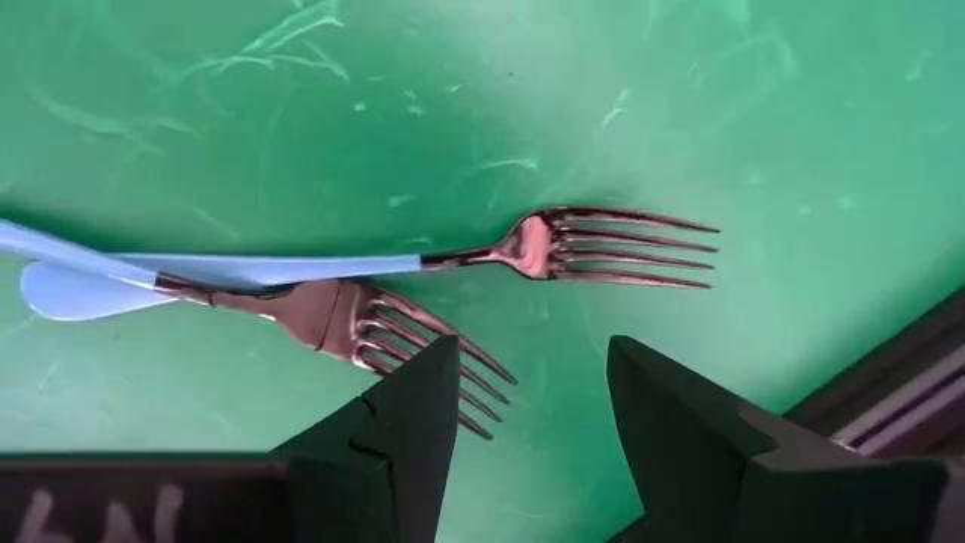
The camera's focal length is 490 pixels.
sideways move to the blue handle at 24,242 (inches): left: 5
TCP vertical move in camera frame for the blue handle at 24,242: up
